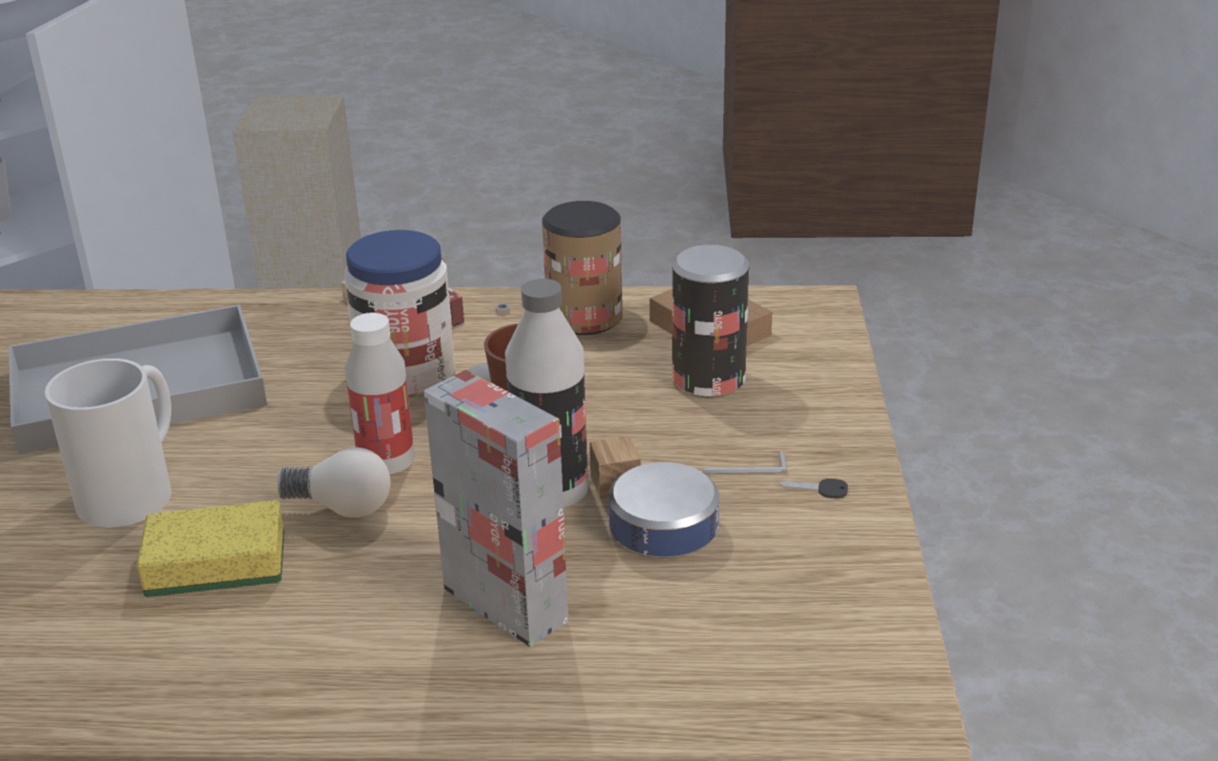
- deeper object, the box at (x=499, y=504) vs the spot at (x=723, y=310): the spot at (x=723, y=310)
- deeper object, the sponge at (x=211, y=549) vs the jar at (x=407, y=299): the jar
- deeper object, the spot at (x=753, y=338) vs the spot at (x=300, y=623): the spot at (x=753, y=338)
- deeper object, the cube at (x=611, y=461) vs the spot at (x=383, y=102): the spot at (x=383, y=102)
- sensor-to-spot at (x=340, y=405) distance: 4 feet
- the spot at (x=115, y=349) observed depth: 5 feet
